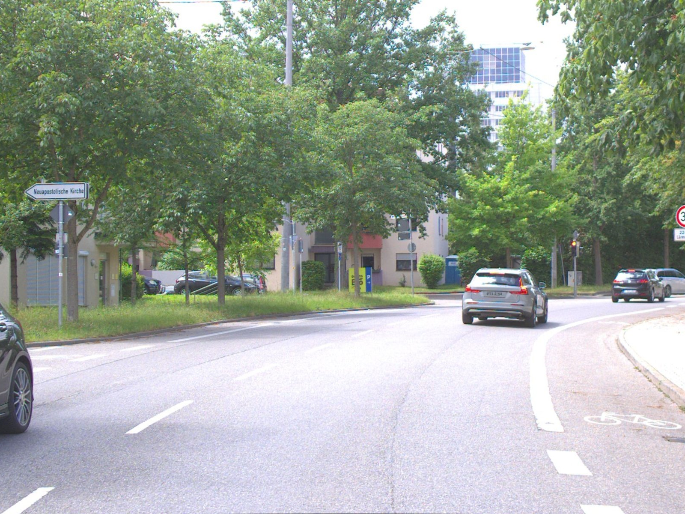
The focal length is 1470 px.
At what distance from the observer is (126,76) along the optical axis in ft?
102

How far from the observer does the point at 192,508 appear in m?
9.17

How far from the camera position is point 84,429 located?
13692 mm

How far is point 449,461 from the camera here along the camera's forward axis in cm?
1178

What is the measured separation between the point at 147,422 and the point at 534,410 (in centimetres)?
464

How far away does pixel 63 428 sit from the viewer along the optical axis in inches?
546

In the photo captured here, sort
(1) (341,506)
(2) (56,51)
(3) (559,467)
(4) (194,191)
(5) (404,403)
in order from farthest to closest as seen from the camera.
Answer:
(4) (194,191)
(2) (56,51)
(5) (404,403)
(3) (559,467)
(1) (341,506)

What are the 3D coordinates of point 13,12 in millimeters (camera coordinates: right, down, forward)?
(-7103, -5240, 31608)

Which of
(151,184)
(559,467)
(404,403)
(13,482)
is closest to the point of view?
(13,482)

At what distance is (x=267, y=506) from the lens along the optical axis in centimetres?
931

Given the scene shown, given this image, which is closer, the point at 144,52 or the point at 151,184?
the point at 144,52

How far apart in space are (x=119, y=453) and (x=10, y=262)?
3886 cm

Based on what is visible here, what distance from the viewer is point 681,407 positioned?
18047 millimetres

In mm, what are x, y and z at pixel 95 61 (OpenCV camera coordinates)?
(-5313, -4170, 31460)

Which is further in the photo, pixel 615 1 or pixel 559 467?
pixel 615 1

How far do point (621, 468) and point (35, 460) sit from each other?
15.4 ft

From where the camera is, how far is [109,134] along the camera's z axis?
31287 mm

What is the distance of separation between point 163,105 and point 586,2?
1328 cm

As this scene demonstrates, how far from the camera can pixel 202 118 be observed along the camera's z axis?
37.3m

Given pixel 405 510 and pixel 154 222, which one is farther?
pixel 154 222

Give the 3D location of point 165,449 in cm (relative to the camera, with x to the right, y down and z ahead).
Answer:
(-147, 158, 1218)

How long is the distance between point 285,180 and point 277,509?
3451 centimetres

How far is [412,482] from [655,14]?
812 centimetres
